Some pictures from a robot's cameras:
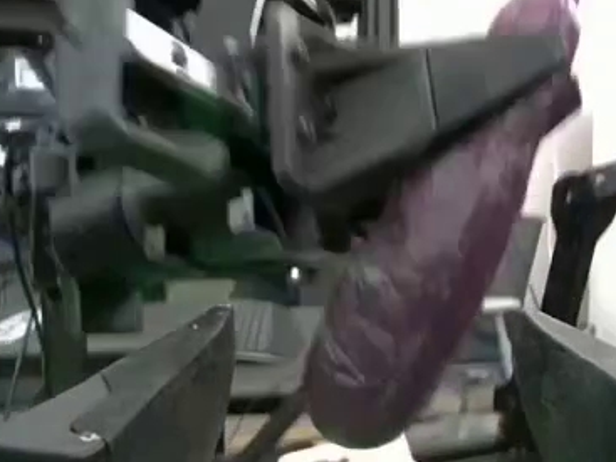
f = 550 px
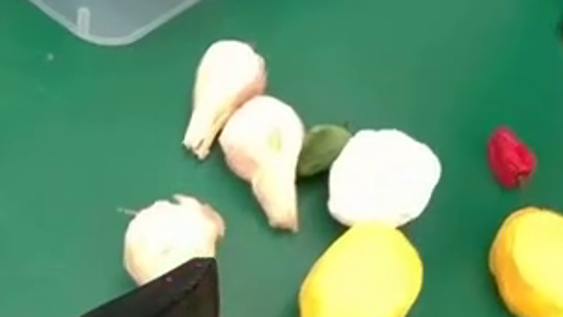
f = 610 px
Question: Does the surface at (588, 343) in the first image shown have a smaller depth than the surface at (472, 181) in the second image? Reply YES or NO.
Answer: YES

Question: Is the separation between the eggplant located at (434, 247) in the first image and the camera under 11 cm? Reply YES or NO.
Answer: NO

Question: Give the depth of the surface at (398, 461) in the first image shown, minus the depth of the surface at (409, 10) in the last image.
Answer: 16.1 cm

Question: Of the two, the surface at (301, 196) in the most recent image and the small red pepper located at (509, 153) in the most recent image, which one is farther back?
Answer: The small red pepper located at (509, 153) in the most recent image

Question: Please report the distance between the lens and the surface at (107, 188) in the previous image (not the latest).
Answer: ~22.4 cm

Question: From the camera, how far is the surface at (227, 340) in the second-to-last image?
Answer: ~9.1 cm

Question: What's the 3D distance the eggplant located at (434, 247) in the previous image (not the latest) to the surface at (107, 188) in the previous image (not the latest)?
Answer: ~14.0 cm

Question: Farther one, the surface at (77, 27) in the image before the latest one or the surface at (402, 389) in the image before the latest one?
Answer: The surface at (402, 389) in the image before the latest one

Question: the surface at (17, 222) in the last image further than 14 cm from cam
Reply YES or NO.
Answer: YES

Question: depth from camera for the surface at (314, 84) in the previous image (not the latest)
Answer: ~16.1 cm

